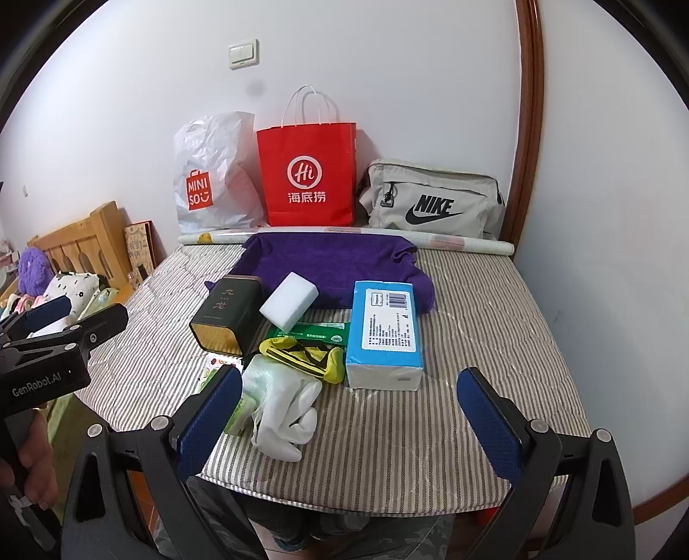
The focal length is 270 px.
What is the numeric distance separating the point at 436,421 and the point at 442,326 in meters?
0.17

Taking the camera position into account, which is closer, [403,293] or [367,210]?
[403,293]

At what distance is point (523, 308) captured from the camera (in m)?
0.45

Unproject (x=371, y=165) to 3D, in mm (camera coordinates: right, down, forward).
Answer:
(52, -313, 598)

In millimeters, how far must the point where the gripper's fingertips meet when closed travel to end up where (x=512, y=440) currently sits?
84

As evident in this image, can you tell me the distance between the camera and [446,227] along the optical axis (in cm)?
58.8

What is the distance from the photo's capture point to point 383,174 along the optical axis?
0.59m

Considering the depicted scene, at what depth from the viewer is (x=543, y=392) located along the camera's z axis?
0.973ft

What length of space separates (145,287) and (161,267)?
0.288 ft

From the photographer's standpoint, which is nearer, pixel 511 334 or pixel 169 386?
pixel 169 386

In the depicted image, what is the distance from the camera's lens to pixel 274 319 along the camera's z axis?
37.3 cm

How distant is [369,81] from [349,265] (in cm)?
49.5

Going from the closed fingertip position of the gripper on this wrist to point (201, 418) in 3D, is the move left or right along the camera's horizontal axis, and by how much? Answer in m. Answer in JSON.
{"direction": "left", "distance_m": 0.051}

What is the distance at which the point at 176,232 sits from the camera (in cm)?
81.6

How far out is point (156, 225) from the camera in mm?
795

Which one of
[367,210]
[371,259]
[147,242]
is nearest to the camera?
[371,259]

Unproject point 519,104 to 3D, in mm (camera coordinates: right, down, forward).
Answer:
(491, -547, 501)

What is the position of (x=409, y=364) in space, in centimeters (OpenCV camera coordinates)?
(6.7, 8.0, 28.5)

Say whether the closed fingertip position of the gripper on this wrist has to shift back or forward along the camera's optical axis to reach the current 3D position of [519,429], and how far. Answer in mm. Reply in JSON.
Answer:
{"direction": "back", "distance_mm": 66}

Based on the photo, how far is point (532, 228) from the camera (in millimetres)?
630

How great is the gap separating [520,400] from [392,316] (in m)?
0.23

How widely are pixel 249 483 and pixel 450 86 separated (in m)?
0.90

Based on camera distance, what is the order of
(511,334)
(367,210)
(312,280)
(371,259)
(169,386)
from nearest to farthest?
(169,386), (511,334), (312,280), (371,259), (367,210)

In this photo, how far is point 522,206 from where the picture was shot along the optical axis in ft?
2.13

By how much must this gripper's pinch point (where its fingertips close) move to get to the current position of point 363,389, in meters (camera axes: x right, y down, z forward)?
(0.016, 0.086, 0.195)

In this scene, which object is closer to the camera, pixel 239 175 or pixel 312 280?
pixel 312 280

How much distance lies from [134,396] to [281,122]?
71.8 cm
